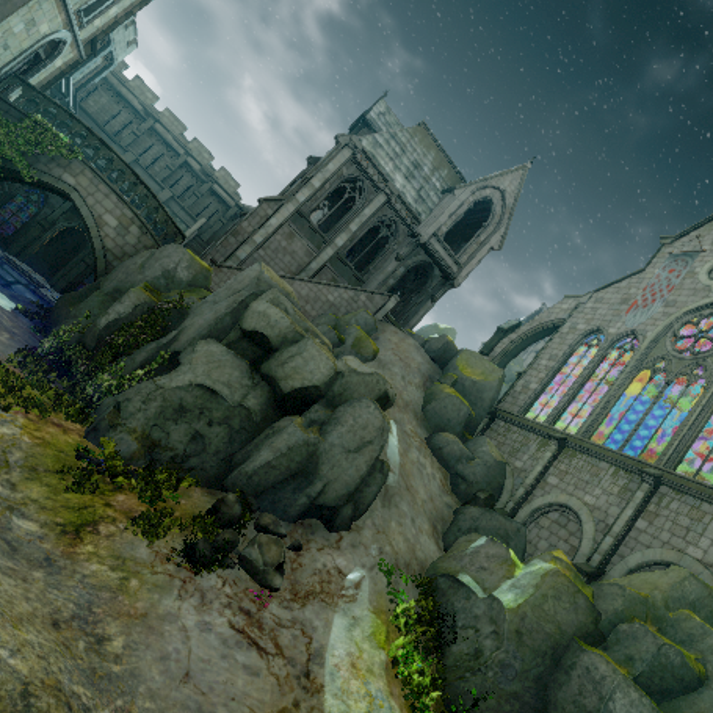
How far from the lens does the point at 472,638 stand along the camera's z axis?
13641mm

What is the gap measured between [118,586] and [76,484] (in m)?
2.83

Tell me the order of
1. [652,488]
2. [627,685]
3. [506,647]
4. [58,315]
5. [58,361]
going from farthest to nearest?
[58,315], [58,361], [652,488], [506,647], [627,685]

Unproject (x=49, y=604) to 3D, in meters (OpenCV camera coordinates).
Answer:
(-4.97, 4.04, 8.74)

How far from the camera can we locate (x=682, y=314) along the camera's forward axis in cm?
2329

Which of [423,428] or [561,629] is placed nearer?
[561,629]

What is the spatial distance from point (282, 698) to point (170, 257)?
1770 cm

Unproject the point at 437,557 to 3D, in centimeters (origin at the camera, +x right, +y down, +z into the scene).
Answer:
(285, 685, 1712)

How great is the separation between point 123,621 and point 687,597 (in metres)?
14.2

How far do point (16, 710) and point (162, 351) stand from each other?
13995 millimetres

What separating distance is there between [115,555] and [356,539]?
6527 mm

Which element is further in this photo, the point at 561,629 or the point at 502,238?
the point at 502,238

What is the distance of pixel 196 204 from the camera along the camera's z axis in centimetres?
4483

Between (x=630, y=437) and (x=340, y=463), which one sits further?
(x=630, y=437)

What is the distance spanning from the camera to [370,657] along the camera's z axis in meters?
12.0

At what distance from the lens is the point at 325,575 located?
13299 mm

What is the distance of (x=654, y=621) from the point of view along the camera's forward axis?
13241 mm

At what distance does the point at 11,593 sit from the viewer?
27.0ft

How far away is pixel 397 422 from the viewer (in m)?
21.9

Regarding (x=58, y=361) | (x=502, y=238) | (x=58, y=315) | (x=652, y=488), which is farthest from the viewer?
(x=502, y=238)

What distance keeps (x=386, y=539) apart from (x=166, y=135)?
40.2 meters

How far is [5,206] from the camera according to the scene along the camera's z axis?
39991mm

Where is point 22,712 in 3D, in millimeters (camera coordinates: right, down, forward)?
(-3650, 3922, 5958)
